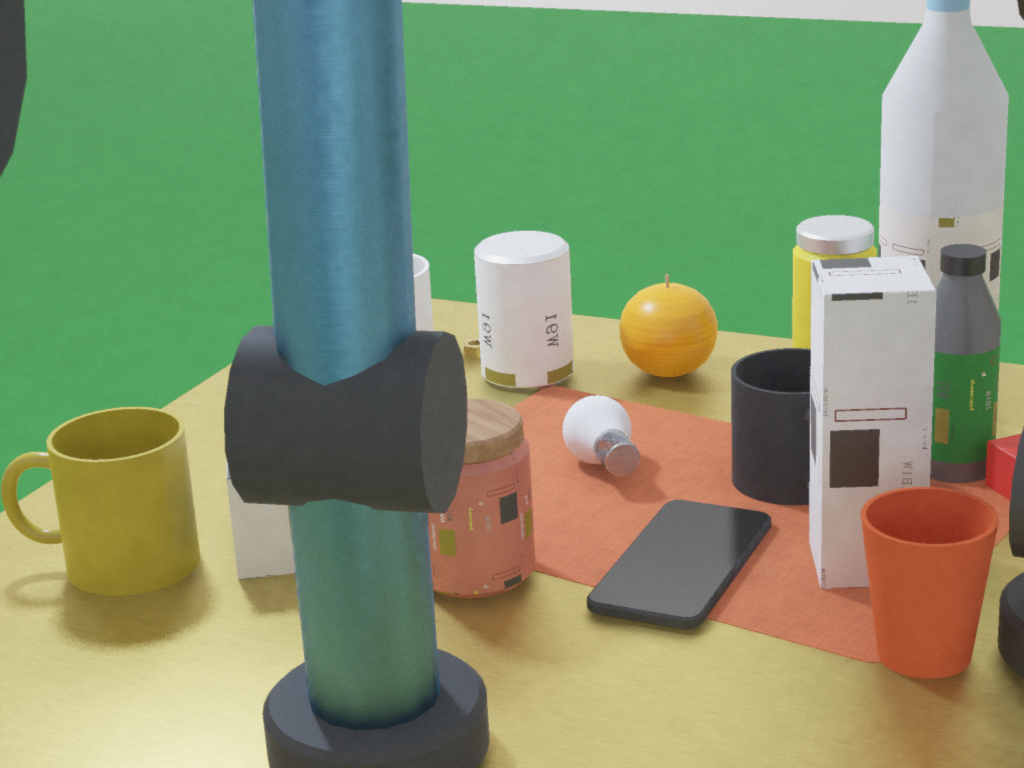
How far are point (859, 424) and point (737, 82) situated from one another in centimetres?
415.3

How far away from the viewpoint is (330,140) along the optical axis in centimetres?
89.9

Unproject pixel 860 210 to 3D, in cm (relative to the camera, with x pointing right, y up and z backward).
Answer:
(73.9, 36.8, -408.4)

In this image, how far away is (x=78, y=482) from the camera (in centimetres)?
120.4

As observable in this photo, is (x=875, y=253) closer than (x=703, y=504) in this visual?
No

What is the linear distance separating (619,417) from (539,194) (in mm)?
2993

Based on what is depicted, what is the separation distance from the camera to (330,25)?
88.4 centimetres

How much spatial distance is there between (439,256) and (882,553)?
2921mm

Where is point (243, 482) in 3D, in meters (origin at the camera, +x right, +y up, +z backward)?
(-0.133, -0.049, -0.953)

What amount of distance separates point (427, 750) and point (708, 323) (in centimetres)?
59.3

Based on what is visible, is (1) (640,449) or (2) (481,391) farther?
(2) (481,391)

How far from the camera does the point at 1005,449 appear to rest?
1.28m

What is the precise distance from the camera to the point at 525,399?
1495mm

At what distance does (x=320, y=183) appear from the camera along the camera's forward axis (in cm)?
90.5

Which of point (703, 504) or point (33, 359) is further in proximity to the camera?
point (33, 359)

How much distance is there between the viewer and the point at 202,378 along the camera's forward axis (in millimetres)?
3376

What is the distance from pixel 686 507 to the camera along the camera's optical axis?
128.6 centimetres
